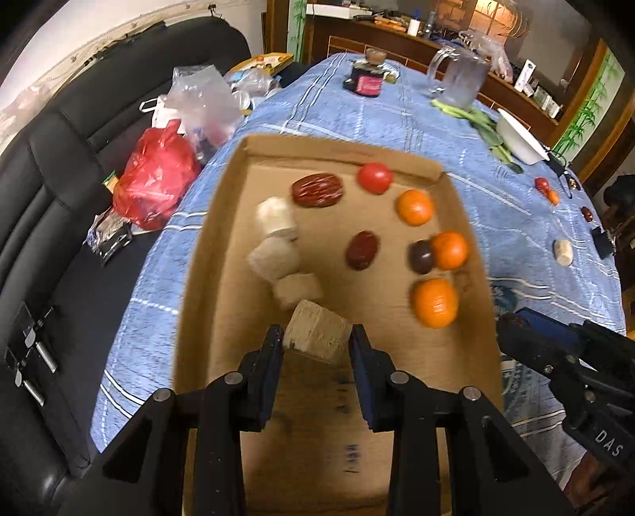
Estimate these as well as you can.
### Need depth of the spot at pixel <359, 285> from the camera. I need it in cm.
17.7cm

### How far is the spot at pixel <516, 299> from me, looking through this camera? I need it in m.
0.193m

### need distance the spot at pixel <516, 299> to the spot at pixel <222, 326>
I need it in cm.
27.8cm

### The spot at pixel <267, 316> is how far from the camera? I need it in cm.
15.8cm

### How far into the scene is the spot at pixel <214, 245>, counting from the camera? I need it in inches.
6.3in

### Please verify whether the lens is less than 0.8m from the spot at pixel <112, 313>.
Yes

